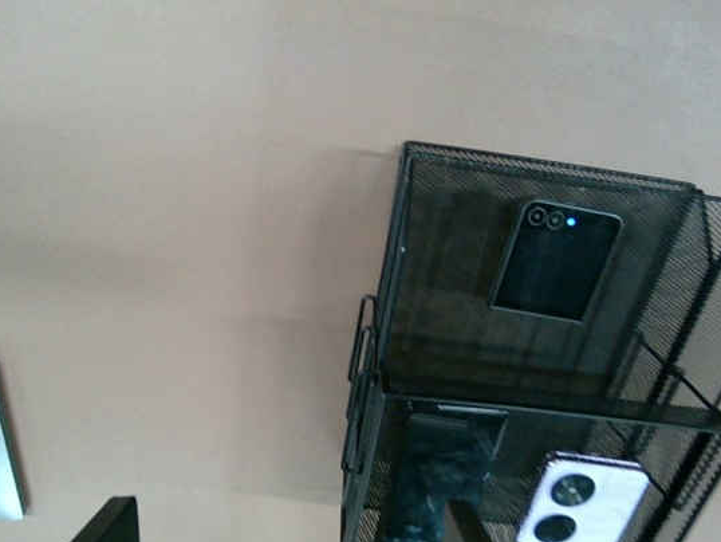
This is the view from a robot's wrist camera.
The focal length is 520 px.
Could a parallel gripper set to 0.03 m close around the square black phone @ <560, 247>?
No.
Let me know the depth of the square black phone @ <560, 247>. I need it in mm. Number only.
360
